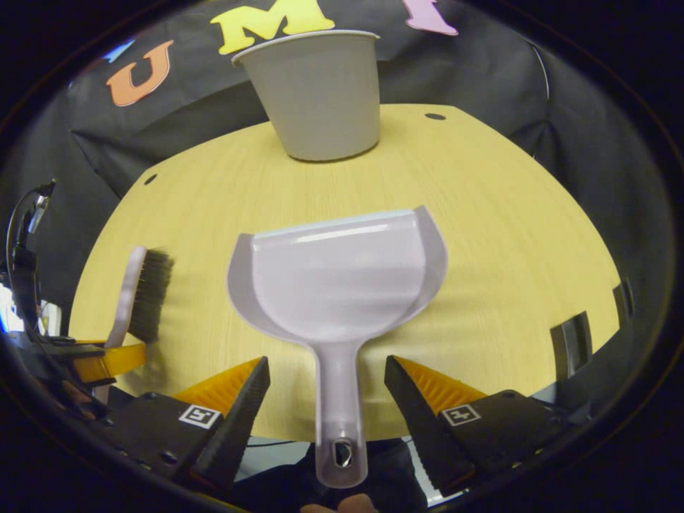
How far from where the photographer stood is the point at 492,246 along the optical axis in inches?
7.23

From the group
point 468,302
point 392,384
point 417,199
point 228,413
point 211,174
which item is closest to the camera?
point 228,413

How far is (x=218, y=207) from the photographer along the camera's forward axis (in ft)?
0.889

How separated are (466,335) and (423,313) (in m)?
0.041

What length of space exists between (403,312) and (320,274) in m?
0.078

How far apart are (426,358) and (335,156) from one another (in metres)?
0.287

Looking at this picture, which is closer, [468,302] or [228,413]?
[228,413]

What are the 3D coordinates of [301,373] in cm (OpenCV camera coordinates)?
(-2.9, 10.0, 14.8)

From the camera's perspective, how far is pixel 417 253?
0.632ft

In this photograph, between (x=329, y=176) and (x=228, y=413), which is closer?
(x=228, y=413)

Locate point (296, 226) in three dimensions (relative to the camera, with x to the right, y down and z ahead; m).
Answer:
(-0.044, -0.033, 0.218)

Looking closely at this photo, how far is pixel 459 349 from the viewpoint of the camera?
0.141 metres

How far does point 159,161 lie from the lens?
56.6 centimetres

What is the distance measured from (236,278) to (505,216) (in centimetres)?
28.3

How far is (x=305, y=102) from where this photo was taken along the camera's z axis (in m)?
0.205

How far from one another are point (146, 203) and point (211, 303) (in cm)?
36.8

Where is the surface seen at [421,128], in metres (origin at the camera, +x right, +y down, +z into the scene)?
(0.148, -0.263, 0.336)

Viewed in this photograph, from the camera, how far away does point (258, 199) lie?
0.265m

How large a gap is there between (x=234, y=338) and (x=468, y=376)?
0.629 feet

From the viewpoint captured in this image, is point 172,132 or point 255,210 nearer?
point 255,210

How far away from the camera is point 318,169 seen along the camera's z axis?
287 millimetres

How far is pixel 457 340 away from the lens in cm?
14.5

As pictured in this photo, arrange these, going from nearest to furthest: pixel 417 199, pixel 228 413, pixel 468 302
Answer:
pixel 228 413, pixel 468 302, pixel 417 199
